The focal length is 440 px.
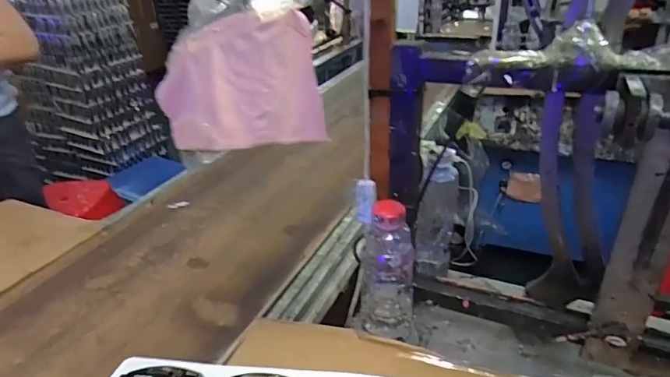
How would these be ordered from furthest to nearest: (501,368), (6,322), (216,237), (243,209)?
1. (243,209)
2. (216,237)
3. (6,322)
4. (501,368)

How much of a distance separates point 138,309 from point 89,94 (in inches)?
84.00

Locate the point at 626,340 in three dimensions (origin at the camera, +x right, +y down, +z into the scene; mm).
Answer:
(324, 169, 494)

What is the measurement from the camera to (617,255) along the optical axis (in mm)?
470

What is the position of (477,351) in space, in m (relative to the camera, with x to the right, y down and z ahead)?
(0.187, 0.214, 0.584)

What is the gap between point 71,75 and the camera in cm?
238.8

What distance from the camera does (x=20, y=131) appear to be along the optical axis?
1.303 meters

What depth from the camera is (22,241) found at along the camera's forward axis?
973 mm

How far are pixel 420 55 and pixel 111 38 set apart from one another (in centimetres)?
254.6

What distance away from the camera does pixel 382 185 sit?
556mm

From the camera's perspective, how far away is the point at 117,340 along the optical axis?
691mm

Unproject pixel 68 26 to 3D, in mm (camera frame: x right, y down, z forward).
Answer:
(-1350, -822, 2249)

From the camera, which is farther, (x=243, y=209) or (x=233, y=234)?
(x=243, y=209)

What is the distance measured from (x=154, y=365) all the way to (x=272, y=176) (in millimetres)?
677

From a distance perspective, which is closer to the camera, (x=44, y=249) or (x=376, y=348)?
(x=376, y=348)

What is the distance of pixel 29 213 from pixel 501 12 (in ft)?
6.589

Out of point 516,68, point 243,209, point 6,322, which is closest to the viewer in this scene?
point 516,68

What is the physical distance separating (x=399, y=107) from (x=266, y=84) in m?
0.160

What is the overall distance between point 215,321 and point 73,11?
7.338ft

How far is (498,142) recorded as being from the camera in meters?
1.766

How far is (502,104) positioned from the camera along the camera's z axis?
67.78 inches

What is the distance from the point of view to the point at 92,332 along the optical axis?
70.5 cm

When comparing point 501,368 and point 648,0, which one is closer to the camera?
point 501,368
